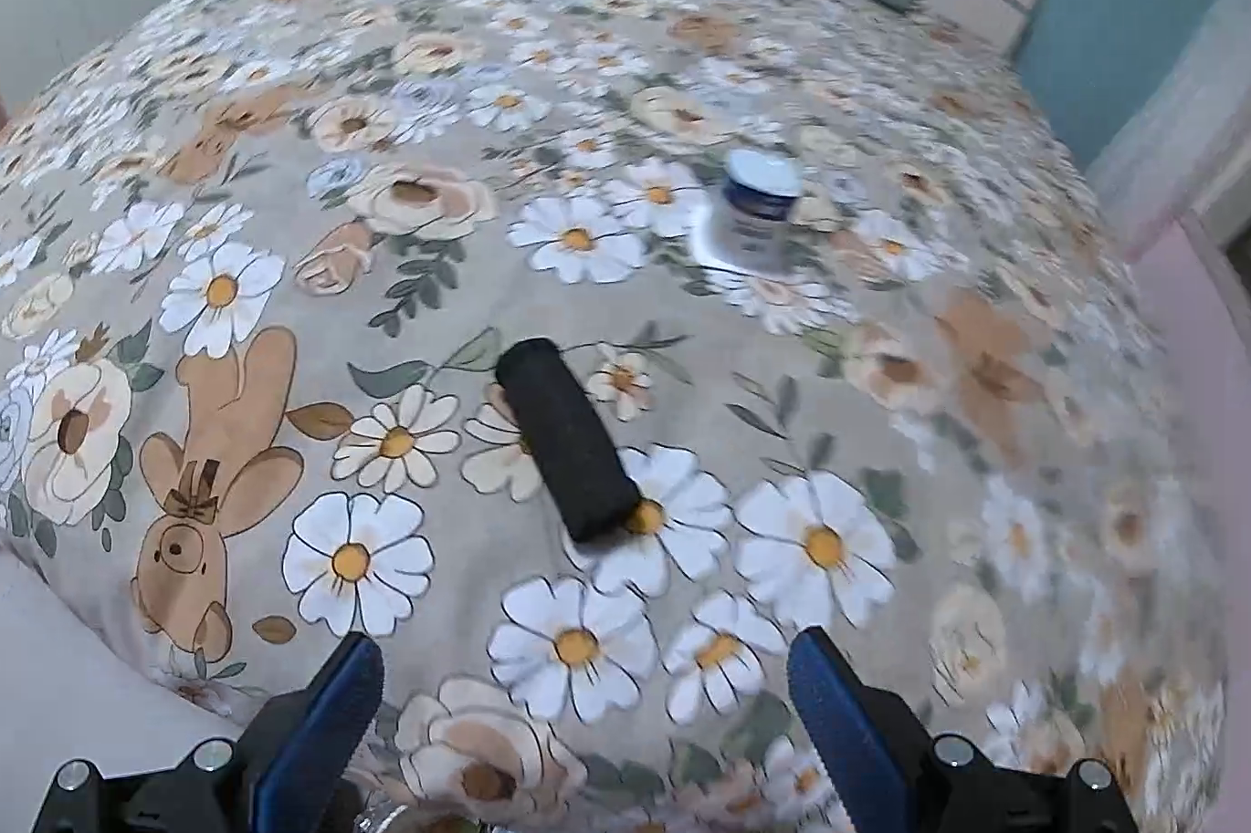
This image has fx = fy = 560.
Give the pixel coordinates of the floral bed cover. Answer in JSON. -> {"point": [365, 182]}
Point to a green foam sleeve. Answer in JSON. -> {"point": null}
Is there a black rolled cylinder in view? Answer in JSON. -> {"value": true}
